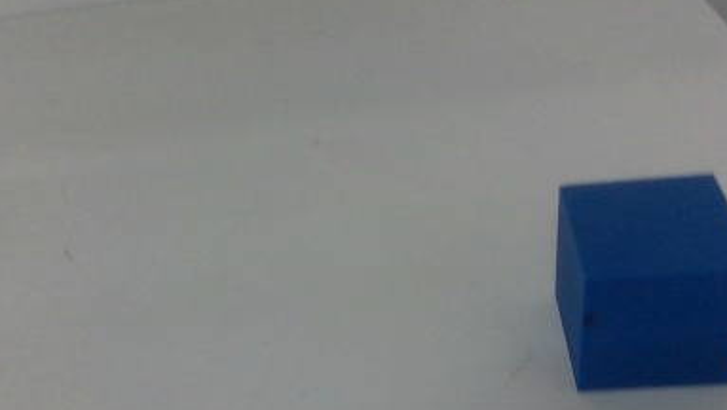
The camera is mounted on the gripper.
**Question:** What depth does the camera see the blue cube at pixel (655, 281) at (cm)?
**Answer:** 25.7 centimeters

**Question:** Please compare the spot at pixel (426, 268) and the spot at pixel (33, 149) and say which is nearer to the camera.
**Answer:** The spot at pixel (426, 268)

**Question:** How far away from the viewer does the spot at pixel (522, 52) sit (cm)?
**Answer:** 48.7 centimeters

